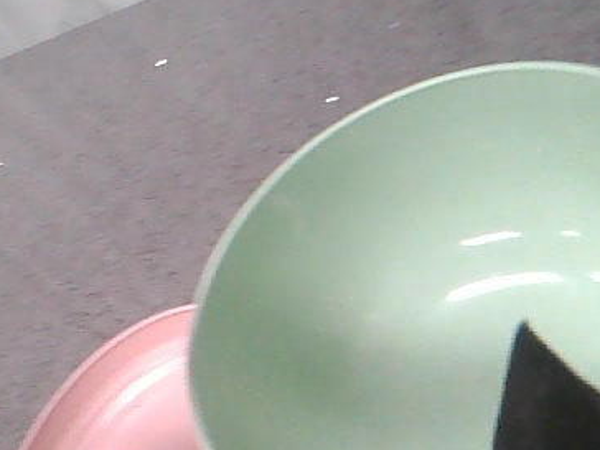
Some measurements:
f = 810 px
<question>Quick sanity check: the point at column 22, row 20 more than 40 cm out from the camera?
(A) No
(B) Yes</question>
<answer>B</answer>
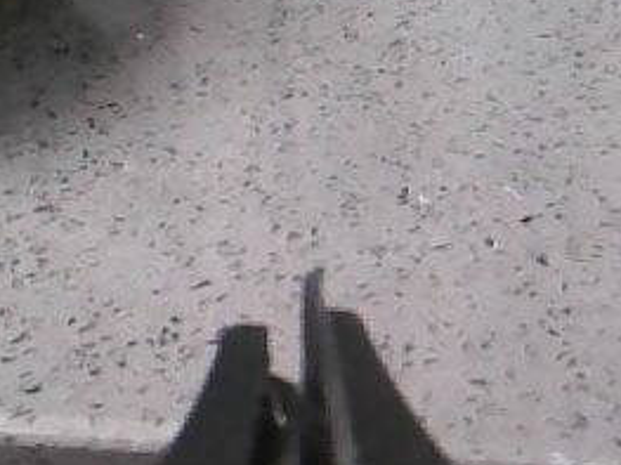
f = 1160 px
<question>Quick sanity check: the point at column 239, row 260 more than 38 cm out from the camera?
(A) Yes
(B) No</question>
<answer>B</answer>
